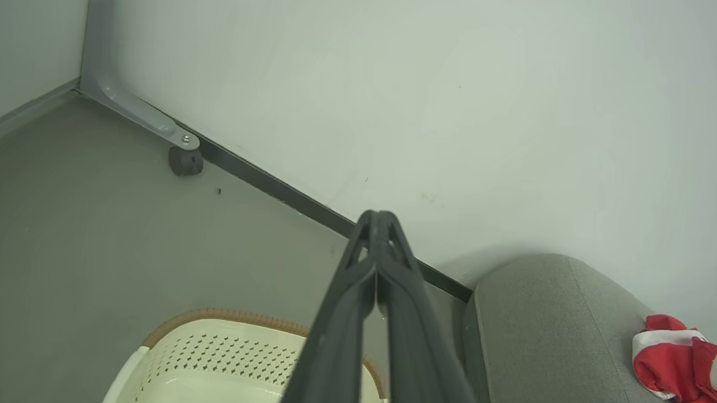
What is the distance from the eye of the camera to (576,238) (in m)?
0.648

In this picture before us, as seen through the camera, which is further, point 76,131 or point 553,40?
point 76,131

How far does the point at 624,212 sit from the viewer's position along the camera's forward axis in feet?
1.925

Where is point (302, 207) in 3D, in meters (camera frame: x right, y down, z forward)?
(-0.120, 0.015, 0.703)

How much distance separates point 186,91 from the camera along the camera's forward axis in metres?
0.572

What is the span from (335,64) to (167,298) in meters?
0.437

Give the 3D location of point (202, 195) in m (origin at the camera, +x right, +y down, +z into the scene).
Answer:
(-0.289, -0.010, 0.597)

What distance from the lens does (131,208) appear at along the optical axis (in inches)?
20.05

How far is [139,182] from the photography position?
0.541 meters

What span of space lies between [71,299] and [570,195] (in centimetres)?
81.9

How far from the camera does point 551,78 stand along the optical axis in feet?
1.529

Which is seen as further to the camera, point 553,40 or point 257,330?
point 553,40

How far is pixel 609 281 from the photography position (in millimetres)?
603

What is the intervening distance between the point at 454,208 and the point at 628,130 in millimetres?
328

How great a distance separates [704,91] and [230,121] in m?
0.794

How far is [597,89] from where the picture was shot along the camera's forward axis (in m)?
0.462

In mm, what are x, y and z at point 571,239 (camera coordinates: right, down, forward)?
(471, 84, 652)

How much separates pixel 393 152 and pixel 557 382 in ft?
1.555

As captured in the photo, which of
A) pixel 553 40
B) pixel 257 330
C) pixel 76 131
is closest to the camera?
pixel 257 330

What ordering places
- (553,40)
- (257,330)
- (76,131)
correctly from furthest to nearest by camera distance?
1. (76,131)
2. (553,40)
3. (257,330)

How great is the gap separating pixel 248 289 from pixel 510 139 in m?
0.525

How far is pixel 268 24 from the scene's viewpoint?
1.584 feet
